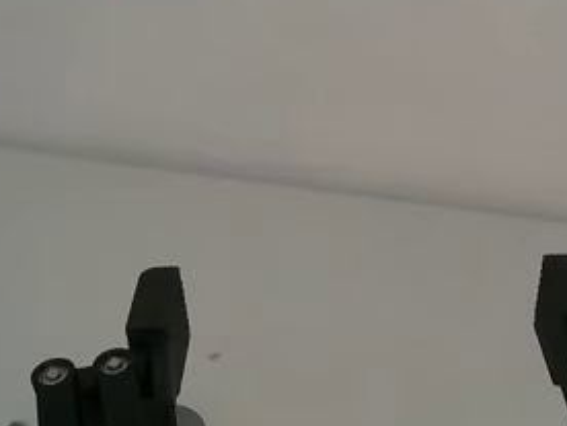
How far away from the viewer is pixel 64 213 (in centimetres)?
44.1

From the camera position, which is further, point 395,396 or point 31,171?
point 31,171

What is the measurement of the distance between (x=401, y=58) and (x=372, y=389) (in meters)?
0.192

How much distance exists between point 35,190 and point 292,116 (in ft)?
0.501

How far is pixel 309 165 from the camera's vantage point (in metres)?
0.503

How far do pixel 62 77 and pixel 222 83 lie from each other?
10.4 centimetres

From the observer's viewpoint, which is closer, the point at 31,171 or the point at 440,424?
the point at 440,424

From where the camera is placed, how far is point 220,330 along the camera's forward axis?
0.374 metres

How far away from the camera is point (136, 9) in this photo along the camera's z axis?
1.520 feet

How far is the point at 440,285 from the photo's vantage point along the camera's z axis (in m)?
0.396

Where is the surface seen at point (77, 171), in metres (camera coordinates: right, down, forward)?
(-0.119, -0.024, 0.474)

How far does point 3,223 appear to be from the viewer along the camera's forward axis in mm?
435

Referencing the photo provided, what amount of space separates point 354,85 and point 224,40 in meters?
0.078

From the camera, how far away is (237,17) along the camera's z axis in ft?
1.484

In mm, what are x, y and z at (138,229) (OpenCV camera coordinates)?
(-76, 9, 430)

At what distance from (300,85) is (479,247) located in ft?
0.460

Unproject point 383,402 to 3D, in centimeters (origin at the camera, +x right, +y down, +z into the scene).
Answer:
(4.2, 7.9, 33.9)

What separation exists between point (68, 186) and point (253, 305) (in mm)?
144

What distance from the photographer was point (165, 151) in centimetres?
52.2

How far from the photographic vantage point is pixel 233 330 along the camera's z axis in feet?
1.228
